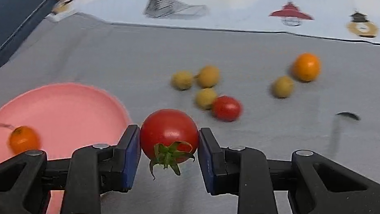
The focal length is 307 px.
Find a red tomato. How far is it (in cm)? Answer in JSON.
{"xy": [169, 141], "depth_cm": 12.9}
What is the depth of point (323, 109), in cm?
35.2
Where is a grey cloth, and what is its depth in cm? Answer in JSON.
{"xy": [376, 136], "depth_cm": 30.2}
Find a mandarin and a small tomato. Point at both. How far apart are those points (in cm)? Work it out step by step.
Mandarin: at (306, 67), depth ~ 38.4 cm
Small tomato: at (225, 107), depth ~ 35.2 cm
Difference across the image ~ 12.7 cm
Depth difference = 38.4 - 35.2 = 3.2 cm
Distance = sqrt(difference across the image**2 + depth difference**2) = sqrt(12.7**2 + 3.2**2) = 13.1 cm
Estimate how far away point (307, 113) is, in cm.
35.1
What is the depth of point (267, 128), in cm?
34.3
